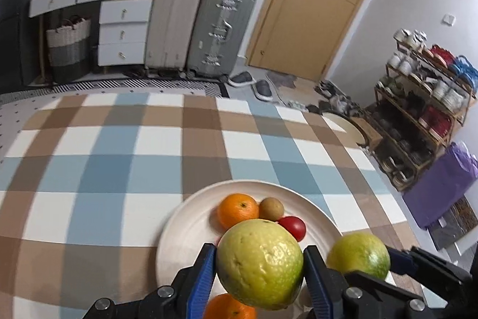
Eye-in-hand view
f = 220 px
Rejecting the object shown lower in the frame, which of the brown fruit located at [271, 207] or the yellow-green fruit located at [259, 257] would be chosen? the brown fruit
Would it be accurate to say the red tomato located at [293, 225] is farther from the camera than the yellow-green fruit located at [259, 257]? yes
With view-space z negative in front of the camera, would the yellow-green fruit located at [259, 257] or the red tomato located at [293, 225] have a z of smaller magnitude? Answer the red tomato located at [293, 225] or the yellow-green fruit located at [259, 257]. the yellow-green fruit
